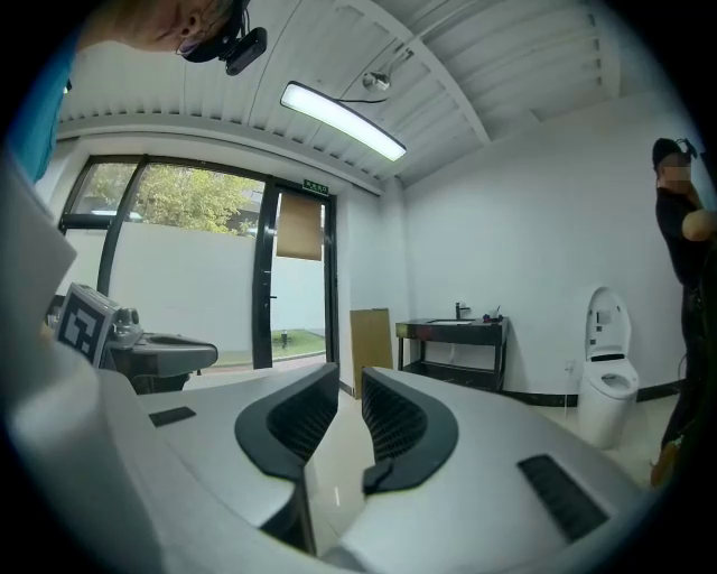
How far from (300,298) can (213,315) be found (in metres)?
0.94

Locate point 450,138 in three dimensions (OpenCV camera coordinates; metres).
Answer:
(1.142, -1.693, 1.498)

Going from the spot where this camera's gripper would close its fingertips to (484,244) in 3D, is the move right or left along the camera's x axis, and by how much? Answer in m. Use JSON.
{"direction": "right", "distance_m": 1.306}

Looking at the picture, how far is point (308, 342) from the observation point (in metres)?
1.86

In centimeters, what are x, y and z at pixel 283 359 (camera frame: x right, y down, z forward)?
(-77.5, 86.1, 166.5)

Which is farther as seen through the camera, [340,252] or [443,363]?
[340,252]

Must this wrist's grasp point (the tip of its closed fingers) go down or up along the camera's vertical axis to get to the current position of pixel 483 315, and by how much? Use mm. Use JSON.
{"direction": "down", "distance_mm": 298}

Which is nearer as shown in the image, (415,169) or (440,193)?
(440,193)

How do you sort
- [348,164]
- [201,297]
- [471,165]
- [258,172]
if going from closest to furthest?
[201,297]
[471,165]
[258,172]
[348,164]

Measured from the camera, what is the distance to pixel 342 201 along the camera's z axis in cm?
218.8

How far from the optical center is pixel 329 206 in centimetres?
229.2

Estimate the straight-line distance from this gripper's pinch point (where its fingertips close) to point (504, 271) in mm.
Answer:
1837

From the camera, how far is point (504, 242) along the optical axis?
1.27 metres

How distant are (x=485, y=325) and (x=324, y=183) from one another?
7.710 ft

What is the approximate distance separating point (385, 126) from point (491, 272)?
1886mm

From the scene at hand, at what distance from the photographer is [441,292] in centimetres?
181.1

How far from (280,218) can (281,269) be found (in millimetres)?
628

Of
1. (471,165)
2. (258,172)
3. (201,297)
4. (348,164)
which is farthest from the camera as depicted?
(348,164)

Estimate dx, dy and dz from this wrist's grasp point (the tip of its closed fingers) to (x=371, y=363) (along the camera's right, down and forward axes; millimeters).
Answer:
(197, 928, 1755)

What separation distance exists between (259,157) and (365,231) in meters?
1.56

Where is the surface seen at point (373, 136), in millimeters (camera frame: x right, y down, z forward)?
(162, -1263, 1212)

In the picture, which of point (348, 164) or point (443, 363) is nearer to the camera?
point (443, 363)

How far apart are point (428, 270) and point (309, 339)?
163.8cm

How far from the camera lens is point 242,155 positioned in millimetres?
1374

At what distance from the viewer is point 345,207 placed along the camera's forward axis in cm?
210.4

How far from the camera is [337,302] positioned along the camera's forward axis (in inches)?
82.00

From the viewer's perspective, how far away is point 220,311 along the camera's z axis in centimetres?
138.7
